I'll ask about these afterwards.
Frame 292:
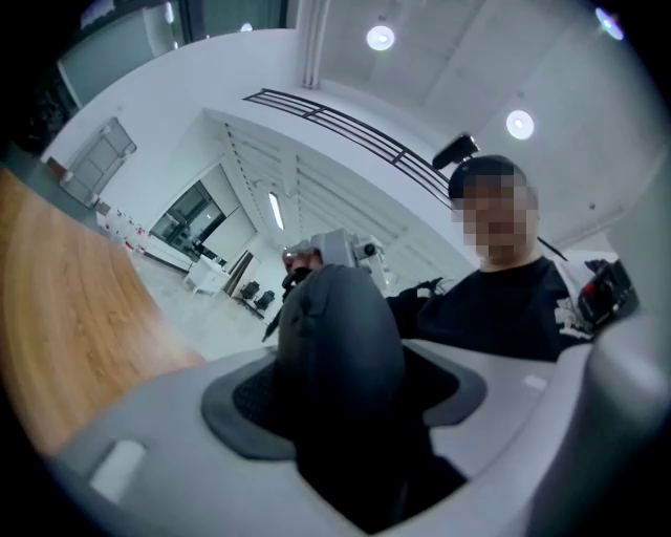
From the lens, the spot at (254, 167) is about 2.4 meters away.
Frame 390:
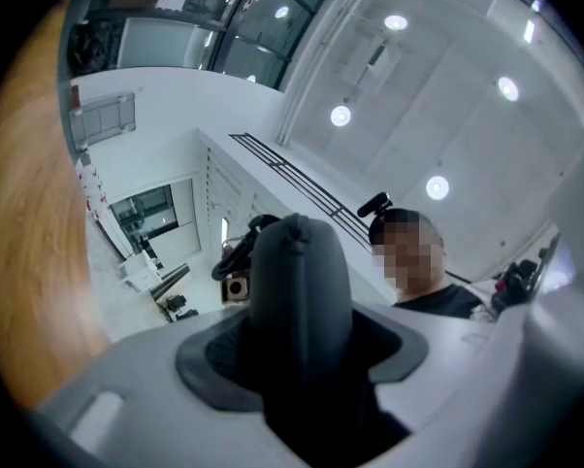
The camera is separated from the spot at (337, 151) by 3.2 meters.
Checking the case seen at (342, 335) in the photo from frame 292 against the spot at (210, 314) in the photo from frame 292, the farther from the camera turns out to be the spot at (210, 314) in the photo from frame 292.
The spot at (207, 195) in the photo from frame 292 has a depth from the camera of 2.6 meters.
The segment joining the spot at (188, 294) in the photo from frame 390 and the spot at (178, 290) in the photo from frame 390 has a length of 0.4 meters.
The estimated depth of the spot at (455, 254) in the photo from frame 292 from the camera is 1.5 meters.
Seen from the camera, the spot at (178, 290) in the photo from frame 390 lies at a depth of 3.9 meters.
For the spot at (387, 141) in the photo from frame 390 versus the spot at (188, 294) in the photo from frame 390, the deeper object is the spot at (188, 294) in the photo from frame 390.
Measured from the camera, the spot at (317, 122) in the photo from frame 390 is 3.1 meters away.
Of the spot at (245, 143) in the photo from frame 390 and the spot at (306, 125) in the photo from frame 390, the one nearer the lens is the spot at (245, 143) in the photo from frame 390.
